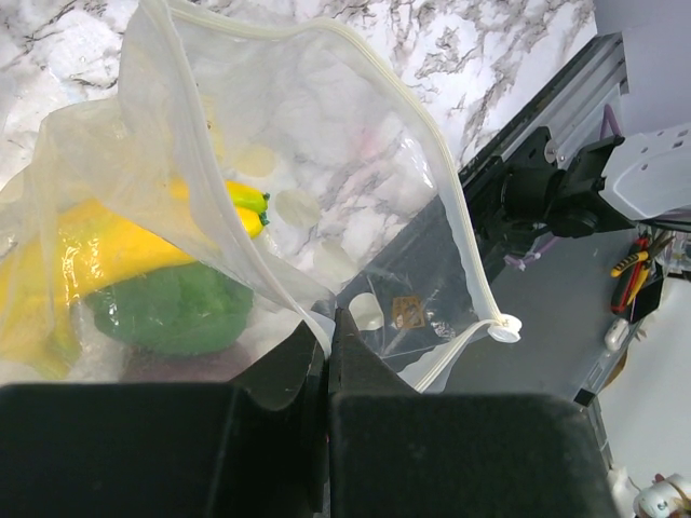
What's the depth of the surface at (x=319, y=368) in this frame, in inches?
Approximately 3.6 inches
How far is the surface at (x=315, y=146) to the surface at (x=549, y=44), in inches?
Approximately 14.1 inches
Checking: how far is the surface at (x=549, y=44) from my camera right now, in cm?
Approximately 51.2 centimeters
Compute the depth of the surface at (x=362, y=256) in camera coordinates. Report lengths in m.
Approximately 0.405 meters
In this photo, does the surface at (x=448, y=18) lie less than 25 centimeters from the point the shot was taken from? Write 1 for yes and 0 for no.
0
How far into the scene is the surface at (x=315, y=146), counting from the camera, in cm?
Approximately 35.4 centimeters
